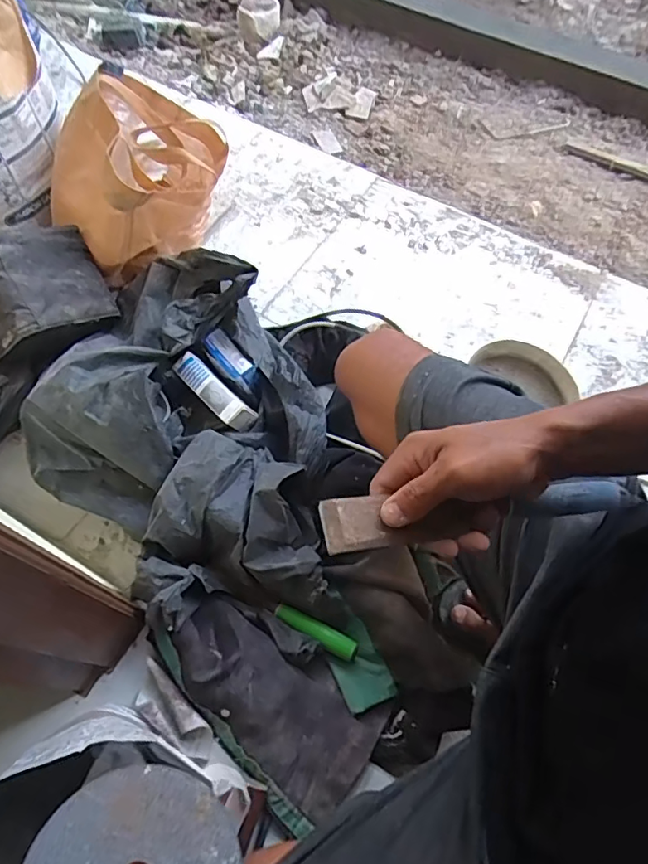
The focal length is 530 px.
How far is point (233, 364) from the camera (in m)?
0.77
